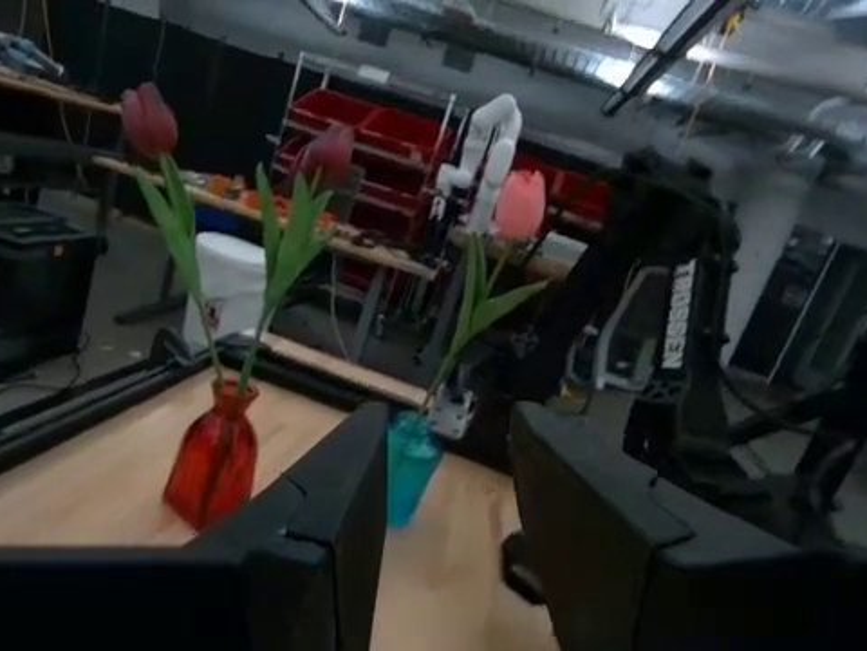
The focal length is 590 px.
Input: Should a planner that only sees the right half of the picture be able to grasp the leaf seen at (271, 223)?
Output: No
Input: If the leaf gets towed away from the middle of the image, which side goes first, left or right?
Output: Left
